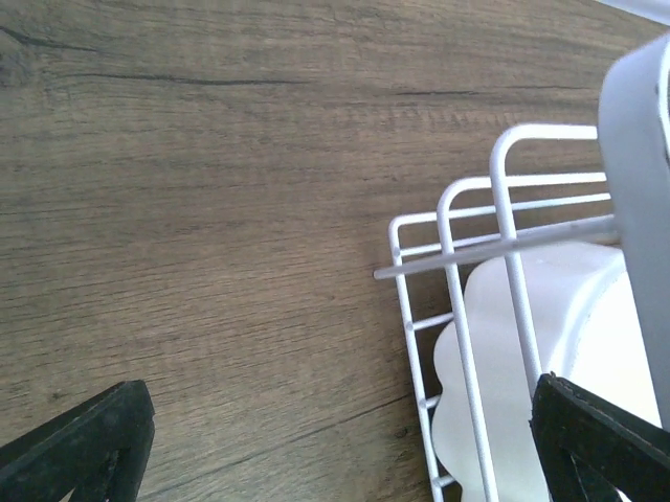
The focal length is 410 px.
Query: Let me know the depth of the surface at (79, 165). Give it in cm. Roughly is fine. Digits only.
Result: 13
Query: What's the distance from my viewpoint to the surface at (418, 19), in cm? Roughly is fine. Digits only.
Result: 20
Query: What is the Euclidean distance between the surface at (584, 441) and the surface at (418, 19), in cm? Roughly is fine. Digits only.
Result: 20
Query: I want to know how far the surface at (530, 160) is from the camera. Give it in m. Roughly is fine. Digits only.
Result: 0.23
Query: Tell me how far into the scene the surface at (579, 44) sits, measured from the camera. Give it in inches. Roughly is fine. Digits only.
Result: 11
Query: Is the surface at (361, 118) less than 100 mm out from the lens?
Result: No
